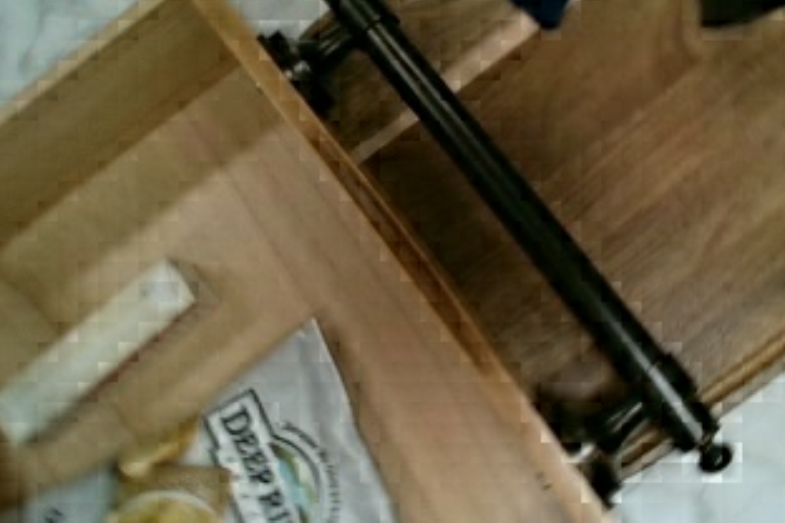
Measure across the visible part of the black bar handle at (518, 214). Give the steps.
Real size ~ 2.0 cm
Edges: (505, 225), (539, 199)
Size in the image = sqrt((539 - 505)**2 + (225 - 199)**2) = 43 px
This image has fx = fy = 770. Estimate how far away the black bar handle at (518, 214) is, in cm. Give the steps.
Depth = focal length * real size / size in the image = 770 * 2.0 / 43 = 35.8 cm
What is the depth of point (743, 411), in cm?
39.7
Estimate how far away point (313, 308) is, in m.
0.417
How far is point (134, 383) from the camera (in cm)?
42.0
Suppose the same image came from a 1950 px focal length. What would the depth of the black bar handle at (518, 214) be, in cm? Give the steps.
Depth = focal length * real size / size in the image = 1950 * 2.0 / 43 = 90.7 cm
